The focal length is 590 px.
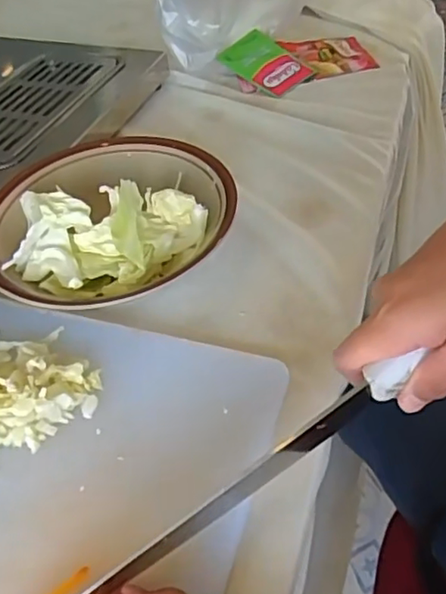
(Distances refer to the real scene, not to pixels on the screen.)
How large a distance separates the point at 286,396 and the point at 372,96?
1.188 feet

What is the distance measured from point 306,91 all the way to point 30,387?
409mm

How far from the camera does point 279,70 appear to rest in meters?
0.611

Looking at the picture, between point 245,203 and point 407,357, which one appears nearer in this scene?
point 407,357

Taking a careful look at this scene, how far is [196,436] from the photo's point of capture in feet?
1.119

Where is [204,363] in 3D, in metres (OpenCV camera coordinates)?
(-0.011, 0.040, 0.371)

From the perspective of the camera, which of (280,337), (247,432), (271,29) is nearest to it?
(247,432)

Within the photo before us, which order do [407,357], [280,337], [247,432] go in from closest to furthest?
[407,357] → [247,432] → [280,337]

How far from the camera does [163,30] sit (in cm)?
59.9

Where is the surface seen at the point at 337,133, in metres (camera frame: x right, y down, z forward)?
(0.106, -0.152, 0.532)

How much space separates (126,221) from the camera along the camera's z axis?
0.383 meters

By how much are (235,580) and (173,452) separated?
70mm

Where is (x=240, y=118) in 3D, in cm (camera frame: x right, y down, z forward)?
(1.7, -17.7, 56.8)

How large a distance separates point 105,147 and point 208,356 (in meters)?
0.201

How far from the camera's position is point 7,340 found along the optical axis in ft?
1.285

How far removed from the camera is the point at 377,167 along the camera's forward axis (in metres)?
0.499

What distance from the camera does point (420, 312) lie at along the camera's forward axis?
10.92 inches

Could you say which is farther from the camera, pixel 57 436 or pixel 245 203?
pixel 245 203

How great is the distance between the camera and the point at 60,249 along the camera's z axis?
15.66 inches

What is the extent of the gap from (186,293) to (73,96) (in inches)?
10.63

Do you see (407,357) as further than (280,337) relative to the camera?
No

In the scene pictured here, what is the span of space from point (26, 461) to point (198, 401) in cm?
9.9

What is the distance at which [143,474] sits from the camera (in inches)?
12.95
